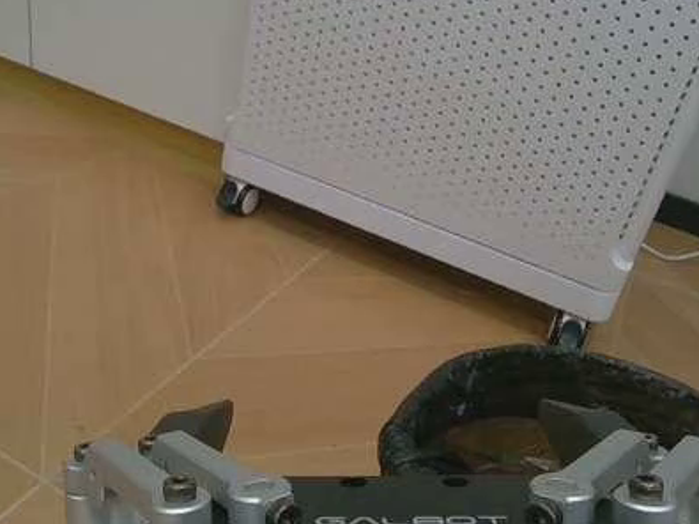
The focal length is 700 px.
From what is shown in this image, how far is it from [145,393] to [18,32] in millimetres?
751

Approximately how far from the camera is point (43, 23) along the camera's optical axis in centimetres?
111.4

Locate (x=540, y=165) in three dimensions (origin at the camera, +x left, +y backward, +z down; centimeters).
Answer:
(-22.0, -80.4, -11.1)

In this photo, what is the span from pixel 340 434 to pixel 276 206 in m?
0.471

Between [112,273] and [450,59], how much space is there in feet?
1.600

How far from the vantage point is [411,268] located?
3.292 feet

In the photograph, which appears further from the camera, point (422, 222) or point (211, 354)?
point (422, 222)

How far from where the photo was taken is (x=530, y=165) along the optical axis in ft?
2.655

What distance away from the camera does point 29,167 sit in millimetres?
1074

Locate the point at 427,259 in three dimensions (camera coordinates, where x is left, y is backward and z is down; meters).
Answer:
(-0.114, -1.035, -0.004)

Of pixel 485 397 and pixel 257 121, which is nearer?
pixel 485 397

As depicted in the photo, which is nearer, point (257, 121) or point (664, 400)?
point (664, 400)

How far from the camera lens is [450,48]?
0.796 m

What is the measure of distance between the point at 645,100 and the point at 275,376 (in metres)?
0.491

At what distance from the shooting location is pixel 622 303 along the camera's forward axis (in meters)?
1.024

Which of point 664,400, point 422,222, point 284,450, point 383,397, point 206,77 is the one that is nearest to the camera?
point 664,400

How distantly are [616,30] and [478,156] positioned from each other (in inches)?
8.02

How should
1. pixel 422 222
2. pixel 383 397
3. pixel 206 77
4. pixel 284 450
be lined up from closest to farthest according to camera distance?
pixel 284 450
pixel 383 397
pixel 422 222
pixel 206 77

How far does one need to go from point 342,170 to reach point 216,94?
0.242 m

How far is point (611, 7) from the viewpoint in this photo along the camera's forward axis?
0.706 meters

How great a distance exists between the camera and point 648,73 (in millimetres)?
716

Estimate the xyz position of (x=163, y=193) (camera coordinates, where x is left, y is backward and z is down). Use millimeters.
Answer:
(285, -1073, -105)

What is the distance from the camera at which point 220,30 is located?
974mm
